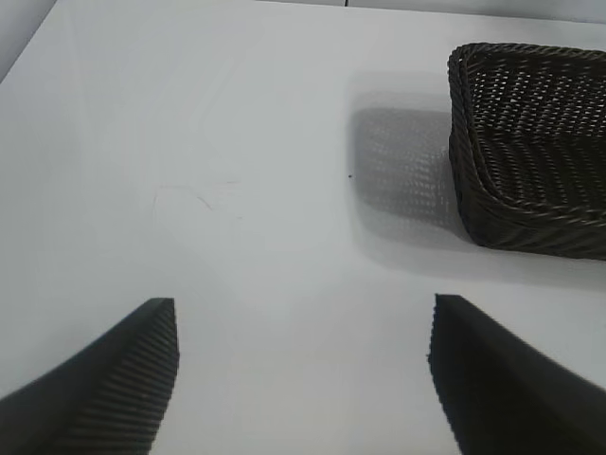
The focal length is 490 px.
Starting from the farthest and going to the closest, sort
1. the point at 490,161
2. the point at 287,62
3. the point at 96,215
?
the point at 287,62 > the point at 490,161 > the point at 96,215

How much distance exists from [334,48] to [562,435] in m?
0.575

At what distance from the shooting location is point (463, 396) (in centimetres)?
10.6

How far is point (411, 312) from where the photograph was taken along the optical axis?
1.273ft

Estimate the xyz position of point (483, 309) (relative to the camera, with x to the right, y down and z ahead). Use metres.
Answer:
(0.140, 0.076, 0.395)

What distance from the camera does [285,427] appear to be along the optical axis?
328 millimetres

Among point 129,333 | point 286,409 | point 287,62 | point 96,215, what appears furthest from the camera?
point 287,62

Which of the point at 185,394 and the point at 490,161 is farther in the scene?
the point at 490,161

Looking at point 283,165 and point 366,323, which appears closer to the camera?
point 366,323

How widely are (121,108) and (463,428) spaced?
48.5cm

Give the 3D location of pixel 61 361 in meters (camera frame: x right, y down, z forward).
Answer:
(-0.173, 0.102, 0.345)

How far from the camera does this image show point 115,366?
0.280 feet

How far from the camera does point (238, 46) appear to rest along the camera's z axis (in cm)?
58.4

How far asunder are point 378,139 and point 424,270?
0.158 m

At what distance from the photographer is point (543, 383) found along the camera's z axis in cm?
8.1

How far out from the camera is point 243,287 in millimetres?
389

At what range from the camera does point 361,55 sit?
1.940ft

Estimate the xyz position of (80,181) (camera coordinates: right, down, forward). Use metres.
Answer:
(-0.206, -0.030, 0.443)

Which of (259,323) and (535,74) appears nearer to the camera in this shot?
(259,323)

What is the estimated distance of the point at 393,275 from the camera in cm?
40.7

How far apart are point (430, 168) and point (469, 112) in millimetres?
89

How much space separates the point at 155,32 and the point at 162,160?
211 millimetres

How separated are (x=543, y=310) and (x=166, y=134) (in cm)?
37.9
